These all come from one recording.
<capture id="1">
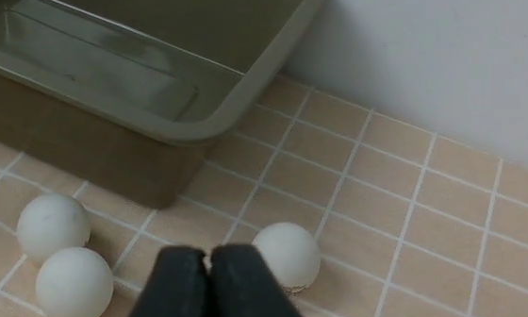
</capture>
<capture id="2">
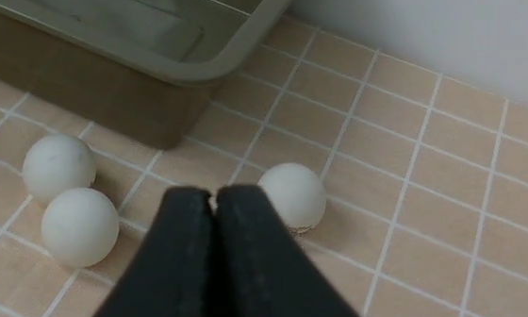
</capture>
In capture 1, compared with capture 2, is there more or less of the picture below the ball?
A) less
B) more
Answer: A)
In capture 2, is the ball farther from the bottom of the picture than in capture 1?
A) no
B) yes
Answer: B)
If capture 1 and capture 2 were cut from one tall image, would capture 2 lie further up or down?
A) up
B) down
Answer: B)
